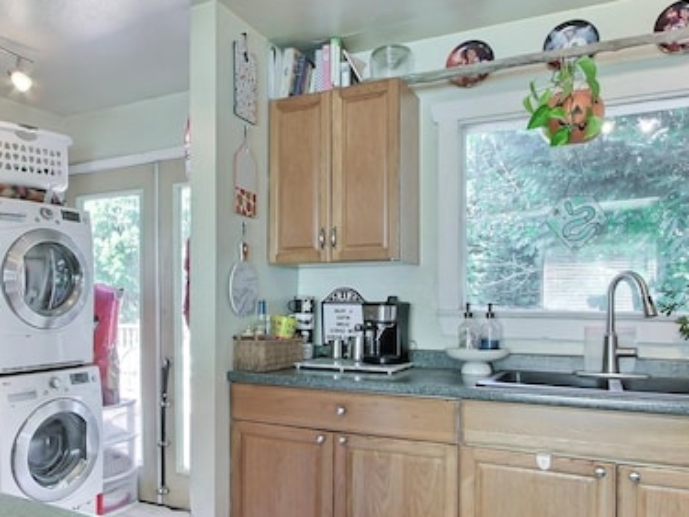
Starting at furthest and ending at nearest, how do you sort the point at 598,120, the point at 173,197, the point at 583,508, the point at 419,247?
the point at 173,197 > the point at 419,247 > the point at 598,120 > the point at 583,508

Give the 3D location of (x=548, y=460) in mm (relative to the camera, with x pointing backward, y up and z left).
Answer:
(-1875, -668, -662)

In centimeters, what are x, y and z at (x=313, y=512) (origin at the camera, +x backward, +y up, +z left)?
(-215, -101, 13)

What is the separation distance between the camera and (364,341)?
8.37 ft

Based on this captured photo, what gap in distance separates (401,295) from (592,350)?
837mm

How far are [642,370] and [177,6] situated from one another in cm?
240

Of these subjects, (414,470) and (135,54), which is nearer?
(414,470)

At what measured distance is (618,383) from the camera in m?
2.20

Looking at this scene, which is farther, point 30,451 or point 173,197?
point 173,197

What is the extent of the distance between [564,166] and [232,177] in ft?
4.72

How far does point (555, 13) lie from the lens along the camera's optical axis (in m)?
2.57

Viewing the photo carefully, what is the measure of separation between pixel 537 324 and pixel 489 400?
0.66 metres

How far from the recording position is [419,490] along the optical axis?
202 centimetres

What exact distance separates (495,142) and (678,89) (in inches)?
27.5

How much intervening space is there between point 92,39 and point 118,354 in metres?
1.83

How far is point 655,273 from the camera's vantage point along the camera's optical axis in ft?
7.80

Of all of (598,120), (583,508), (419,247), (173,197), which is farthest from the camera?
(173,197)

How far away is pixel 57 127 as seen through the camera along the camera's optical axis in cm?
366

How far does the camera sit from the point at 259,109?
104 inches

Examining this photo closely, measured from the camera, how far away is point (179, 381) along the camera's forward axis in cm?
322

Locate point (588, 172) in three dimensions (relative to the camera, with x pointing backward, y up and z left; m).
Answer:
(-2.51, 0.36, -1.02)

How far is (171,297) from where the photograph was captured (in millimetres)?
3273

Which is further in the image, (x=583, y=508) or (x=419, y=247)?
(x=419, y=247)
